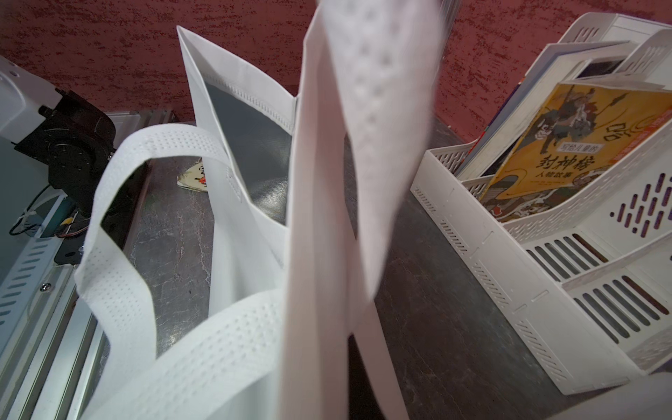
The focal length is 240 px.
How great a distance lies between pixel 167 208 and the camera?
0.39 m

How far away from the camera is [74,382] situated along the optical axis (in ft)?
0.78

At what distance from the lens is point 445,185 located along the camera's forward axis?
378 millimetres

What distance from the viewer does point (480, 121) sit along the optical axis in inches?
23.41

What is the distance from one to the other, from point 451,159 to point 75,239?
0.60 m

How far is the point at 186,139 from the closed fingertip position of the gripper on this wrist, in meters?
0.12

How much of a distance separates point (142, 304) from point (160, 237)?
9.95 inches

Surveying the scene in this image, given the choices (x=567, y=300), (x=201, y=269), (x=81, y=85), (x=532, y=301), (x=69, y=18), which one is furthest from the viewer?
(x=81, y=85)

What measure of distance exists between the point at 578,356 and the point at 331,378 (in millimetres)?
326

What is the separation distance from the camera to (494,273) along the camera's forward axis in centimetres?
31.9

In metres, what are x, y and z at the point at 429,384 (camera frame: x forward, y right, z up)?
(0.260, 0.108, -0.184)

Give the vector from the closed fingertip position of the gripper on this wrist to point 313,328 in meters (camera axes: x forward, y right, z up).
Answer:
(-0.030, -0.006, 0.019)

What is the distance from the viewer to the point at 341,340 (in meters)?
0.07

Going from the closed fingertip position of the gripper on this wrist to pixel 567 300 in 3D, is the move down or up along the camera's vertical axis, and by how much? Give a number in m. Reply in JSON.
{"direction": "down", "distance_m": 0.042}

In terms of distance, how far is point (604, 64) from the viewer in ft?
0.90

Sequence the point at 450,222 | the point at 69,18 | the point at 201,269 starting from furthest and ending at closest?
the point at 69,18 → the point at 450,222 → the point at 201,269

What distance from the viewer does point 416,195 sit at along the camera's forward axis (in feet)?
1.48

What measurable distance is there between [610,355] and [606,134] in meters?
0.23

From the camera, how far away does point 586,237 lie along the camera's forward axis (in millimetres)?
412

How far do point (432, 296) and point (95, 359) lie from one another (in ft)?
1.31

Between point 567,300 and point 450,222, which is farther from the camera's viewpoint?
point 450,222

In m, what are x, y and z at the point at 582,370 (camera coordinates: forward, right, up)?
(0.241, 0.257, -0.158)

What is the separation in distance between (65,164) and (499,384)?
55.1cm

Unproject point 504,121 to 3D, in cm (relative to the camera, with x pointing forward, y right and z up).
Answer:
(34.9, 25.6, 11.6)

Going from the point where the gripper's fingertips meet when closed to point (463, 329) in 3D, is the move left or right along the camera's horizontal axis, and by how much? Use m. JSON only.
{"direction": "right", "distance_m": 0.168}

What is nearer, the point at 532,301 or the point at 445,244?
the point at 532,301

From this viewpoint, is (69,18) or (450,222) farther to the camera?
(69,18)
